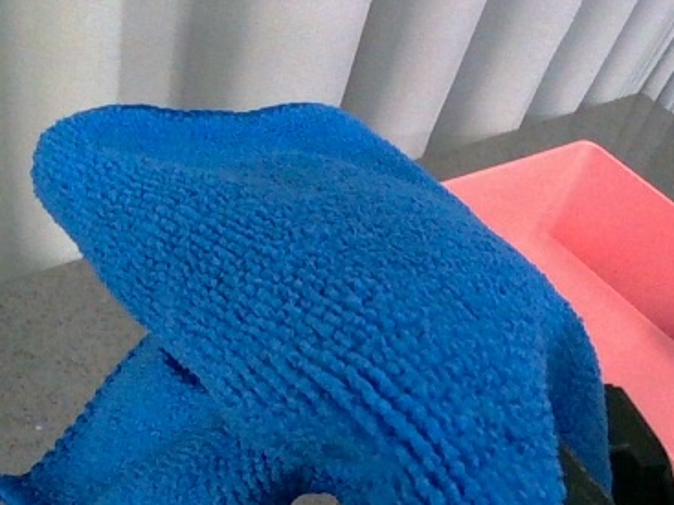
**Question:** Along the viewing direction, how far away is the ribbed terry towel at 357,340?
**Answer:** 7.6 centimetres

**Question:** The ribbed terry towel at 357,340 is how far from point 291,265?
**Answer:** 1.6 centimetres

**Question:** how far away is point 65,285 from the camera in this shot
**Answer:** 54.4 centimetres

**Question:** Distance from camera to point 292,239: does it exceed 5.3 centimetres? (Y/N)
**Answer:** Y

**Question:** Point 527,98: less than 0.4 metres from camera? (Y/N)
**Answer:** N

